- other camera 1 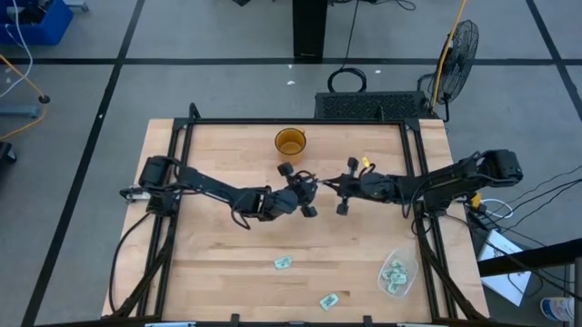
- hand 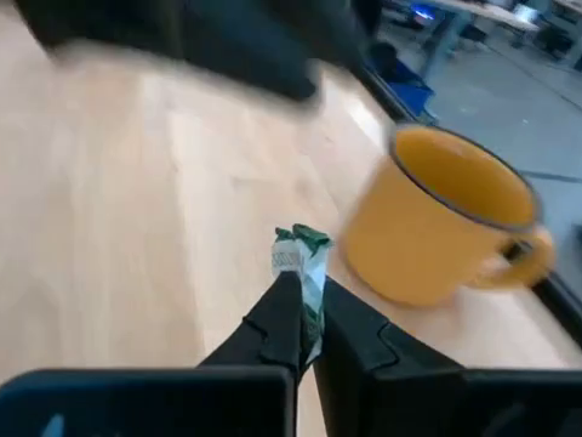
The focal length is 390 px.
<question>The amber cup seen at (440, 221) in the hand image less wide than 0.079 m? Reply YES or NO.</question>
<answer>NO.</answer>
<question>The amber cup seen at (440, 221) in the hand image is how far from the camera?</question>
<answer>Approximately 0.235 m.</answer>
